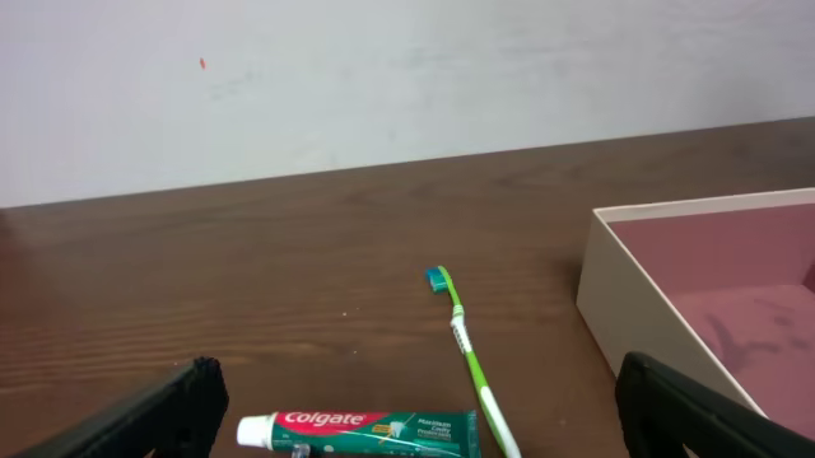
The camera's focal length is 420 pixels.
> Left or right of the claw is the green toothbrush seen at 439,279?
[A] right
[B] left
A
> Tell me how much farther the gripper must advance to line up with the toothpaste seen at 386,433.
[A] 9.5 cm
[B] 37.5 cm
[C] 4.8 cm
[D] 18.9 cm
A
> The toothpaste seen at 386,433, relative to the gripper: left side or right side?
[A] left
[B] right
A
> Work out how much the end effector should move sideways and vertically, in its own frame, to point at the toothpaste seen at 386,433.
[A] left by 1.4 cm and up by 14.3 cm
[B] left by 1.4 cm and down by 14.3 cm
B
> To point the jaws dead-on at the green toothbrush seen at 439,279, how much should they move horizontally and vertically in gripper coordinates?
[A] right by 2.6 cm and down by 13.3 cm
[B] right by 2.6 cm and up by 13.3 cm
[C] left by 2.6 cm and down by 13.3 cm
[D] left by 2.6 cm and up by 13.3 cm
A
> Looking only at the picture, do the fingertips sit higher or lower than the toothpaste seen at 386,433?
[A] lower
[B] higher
B
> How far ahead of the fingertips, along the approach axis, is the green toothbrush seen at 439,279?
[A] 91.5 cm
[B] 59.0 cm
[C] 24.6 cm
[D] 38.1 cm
C
